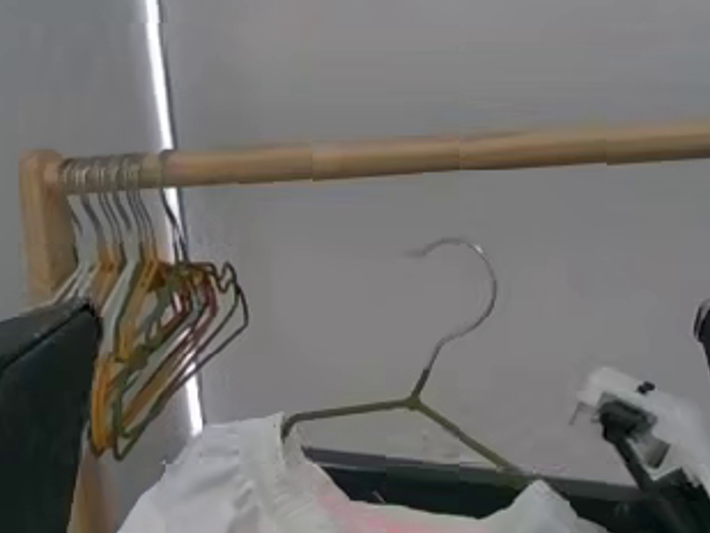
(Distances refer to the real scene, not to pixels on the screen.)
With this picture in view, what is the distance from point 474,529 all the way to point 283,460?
0.327 feet

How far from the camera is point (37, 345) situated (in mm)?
84

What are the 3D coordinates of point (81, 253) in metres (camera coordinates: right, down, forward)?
(-0.213, -0.010, 0.697)

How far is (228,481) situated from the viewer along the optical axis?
1.513 feet

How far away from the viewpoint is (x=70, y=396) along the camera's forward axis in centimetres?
9.2

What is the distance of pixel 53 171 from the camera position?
2.231 ft

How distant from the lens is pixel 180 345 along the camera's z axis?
2.438 feet

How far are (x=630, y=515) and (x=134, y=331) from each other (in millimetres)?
383

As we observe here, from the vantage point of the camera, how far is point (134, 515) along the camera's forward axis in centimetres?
47.6

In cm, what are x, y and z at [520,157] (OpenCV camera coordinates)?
(11.0, -7.4, 62.6)

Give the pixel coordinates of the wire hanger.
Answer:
(414,398)

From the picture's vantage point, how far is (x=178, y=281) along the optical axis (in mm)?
740

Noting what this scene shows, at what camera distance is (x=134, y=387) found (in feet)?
2.113
